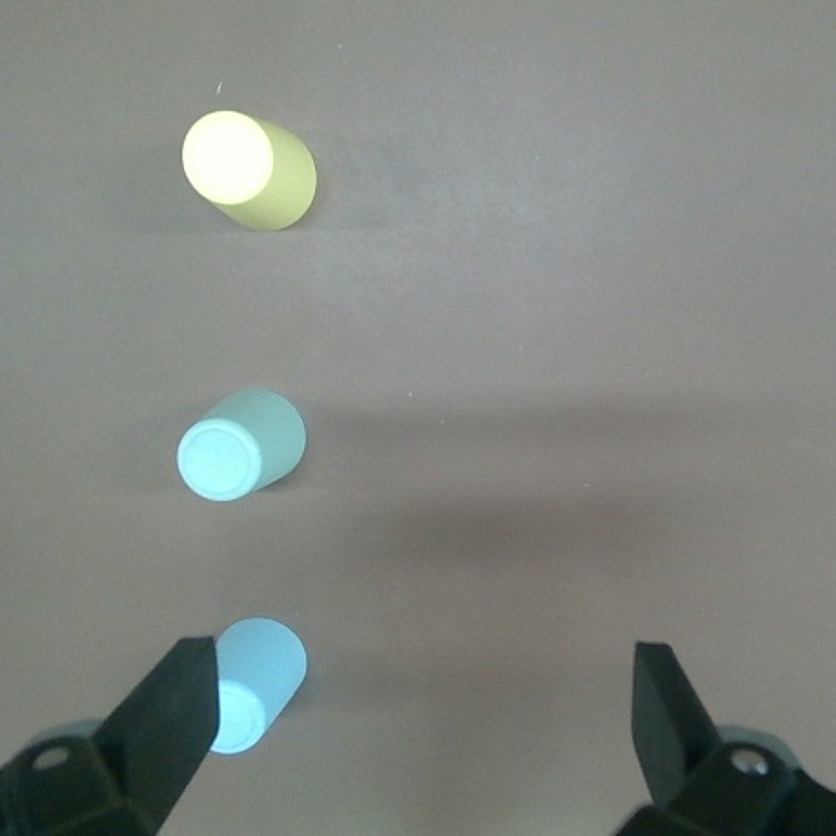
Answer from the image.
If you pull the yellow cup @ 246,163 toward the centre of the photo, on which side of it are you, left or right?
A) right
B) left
A)
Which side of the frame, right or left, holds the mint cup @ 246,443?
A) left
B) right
A)
